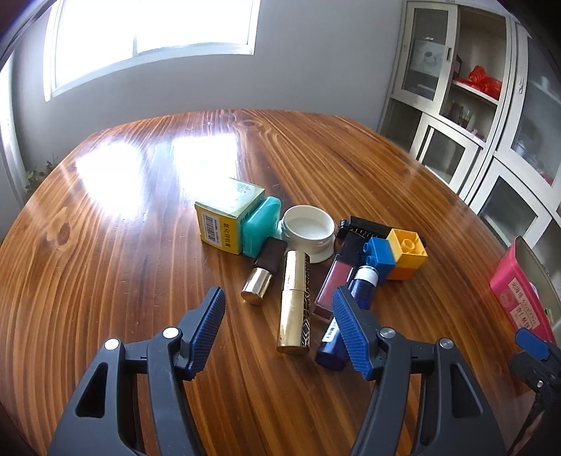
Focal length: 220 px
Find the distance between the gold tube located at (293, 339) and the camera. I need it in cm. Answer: From where the picture was taken, the gold tube located at (293, 339) is about 12.4 cm away.
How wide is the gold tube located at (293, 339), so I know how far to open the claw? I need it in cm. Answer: The span of the gold tube located at (293, 339) from edge to edge is 2.0 cm.
